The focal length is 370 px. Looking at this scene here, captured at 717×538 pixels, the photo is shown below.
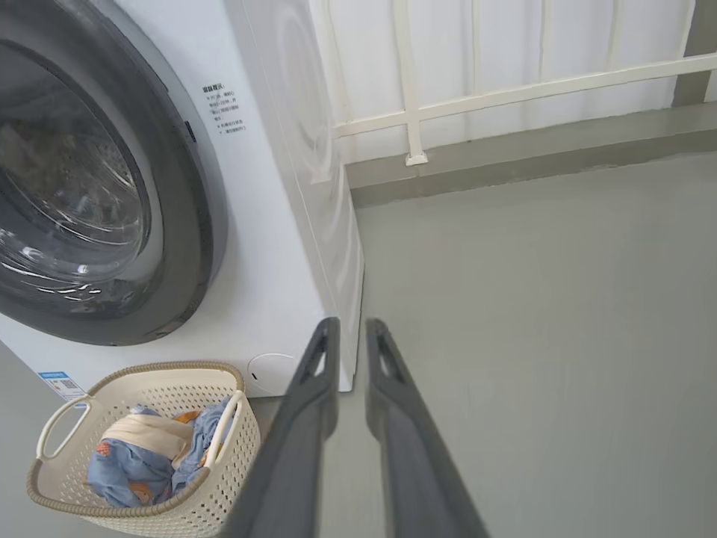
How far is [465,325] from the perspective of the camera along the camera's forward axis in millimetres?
690

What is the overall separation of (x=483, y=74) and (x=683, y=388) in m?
0.926

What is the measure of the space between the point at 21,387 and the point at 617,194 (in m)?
1.519

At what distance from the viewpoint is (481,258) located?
84.5cm

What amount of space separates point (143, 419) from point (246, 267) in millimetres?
267

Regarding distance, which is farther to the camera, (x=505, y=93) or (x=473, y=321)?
(x=505, y=93)

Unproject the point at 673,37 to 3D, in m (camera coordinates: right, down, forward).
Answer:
(0.836, -0.614, 0.973)

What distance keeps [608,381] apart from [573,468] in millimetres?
151

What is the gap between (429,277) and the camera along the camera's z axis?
2.718ft

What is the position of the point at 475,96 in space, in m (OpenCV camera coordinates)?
(0.344, -0.511, 1.101)

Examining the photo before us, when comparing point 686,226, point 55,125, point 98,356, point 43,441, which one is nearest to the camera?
point 55,125

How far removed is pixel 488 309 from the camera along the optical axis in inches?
28.01

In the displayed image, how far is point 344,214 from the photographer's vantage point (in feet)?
2.317

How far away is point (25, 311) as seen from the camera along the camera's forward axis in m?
0.488

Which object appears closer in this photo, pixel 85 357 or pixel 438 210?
pixel 85 357

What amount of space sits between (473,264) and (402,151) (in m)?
0.559

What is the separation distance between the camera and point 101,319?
0.482 metres

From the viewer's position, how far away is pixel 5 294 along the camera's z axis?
1.566 feet

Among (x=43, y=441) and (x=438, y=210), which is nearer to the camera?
(x=43, y=441)

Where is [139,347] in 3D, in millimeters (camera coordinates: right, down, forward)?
(-348, 125, 566)

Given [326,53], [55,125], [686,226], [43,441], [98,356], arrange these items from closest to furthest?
[55,125] → [43,441] → [98,356] → [686,226] → [326,53]

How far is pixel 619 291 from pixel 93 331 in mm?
860

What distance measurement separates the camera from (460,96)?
111.5 centimetres
